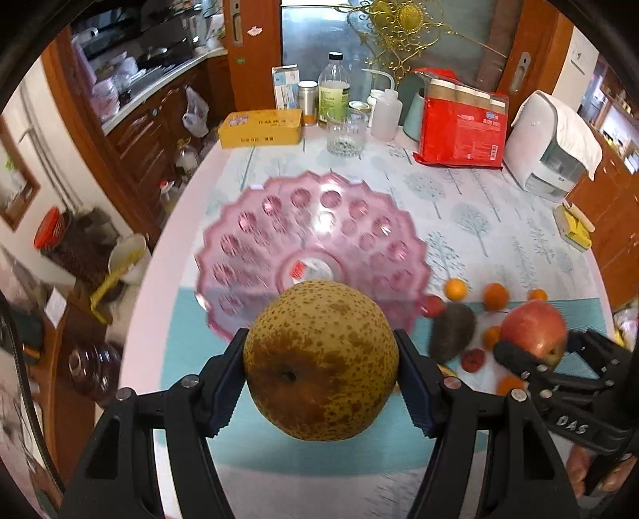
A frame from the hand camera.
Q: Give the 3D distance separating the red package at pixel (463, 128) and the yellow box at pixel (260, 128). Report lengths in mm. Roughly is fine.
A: 448 mm
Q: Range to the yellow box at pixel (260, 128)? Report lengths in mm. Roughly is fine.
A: 455 mm
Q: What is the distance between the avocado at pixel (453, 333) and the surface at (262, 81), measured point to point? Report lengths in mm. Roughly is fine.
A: 696 mm
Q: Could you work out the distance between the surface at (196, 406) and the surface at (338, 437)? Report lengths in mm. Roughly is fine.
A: 55 mm
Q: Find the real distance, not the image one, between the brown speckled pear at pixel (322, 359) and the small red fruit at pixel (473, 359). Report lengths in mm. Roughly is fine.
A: 289 mm
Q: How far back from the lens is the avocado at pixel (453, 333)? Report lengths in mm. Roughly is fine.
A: 256 mm
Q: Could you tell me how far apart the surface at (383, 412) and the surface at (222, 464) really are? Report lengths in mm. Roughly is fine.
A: 210 mm
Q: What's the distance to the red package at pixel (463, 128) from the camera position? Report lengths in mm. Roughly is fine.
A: 403 mm
